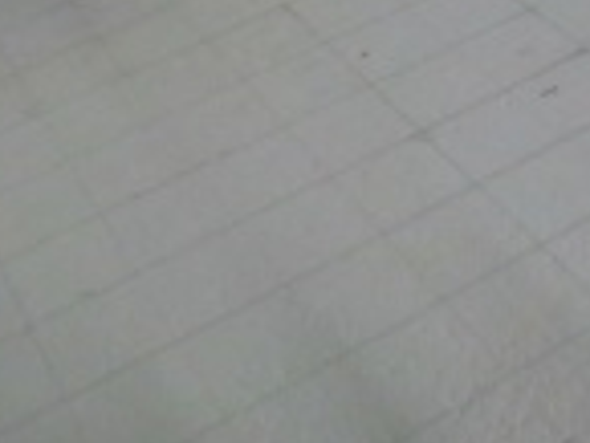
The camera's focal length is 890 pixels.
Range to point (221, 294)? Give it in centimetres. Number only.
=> 17.6
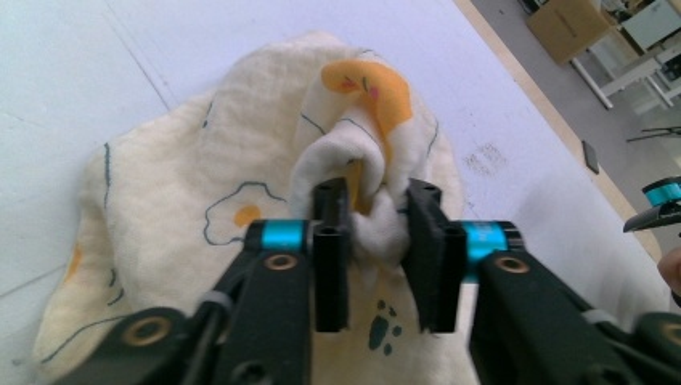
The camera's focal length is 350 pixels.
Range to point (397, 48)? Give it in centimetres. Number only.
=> 26.9
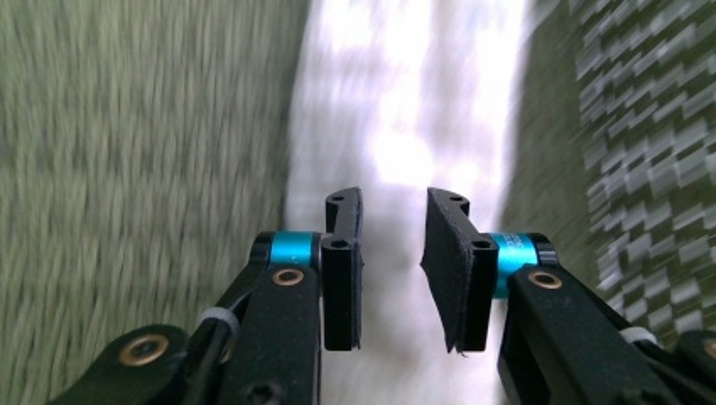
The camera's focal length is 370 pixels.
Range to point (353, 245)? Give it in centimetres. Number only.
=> 7.7
